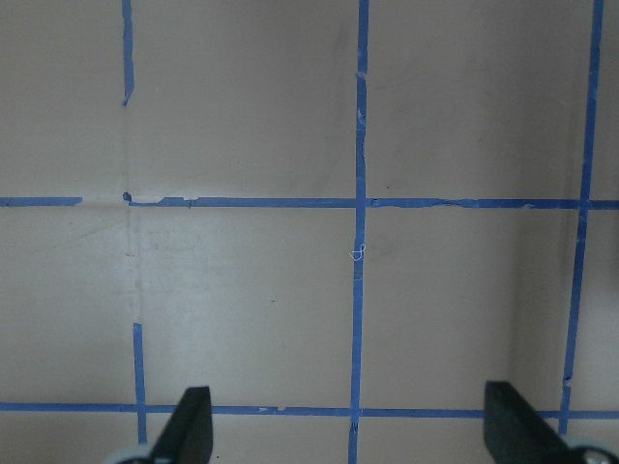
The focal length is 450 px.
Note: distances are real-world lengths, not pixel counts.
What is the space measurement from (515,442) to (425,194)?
14.82 inches

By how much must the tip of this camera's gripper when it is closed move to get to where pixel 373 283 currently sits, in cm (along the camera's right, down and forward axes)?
(5.7, -0.1, 33.5)

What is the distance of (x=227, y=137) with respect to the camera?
0.476 meters

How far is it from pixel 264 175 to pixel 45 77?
0.823 ft

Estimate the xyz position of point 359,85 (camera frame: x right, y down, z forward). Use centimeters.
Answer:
(5.0, -15.2, 46.7)

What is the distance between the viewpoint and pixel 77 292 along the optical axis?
0.501 metres

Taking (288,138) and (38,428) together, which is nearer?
(288,138)

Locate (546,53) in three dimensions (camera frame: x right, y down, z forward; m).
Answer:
(0.241, -0.183, 0.460)

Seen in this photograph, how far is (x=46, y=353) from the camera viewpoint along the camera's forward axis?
1.678 feet

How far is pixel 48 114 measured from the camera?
476mm

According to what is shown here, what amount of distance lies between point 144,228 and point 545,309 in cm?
44.8

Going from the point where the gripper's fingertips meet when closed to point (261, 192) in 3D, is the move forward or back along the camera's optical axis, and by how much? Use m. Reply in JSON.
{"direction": "forward", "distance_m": 0.323}

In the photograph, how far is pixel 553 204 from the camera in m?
0.480

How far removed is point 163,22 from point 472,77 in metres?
0.323

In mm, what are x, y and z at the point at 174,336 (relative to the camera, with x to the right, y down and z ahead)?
(-154, 118, 506)

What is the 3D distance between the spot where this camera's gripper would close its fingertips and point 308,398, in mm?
378

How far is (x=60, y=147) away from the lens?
0.480 m

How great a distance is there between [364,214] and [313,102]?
12.9 cm

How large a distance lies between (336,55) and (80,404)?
0.485m

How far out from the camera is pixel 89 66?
46.9 centimetres

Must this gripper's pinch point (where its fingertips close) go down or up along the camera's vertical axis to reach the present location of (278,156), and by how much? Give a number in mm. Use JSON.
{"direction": "up", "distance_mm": 138}

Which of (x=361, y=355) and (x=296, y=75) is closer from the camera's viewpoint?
(x=296, y=75)

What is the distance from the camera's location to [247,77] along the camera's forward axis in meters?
0.468

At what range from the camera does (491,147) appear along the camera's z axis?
47.3 cm
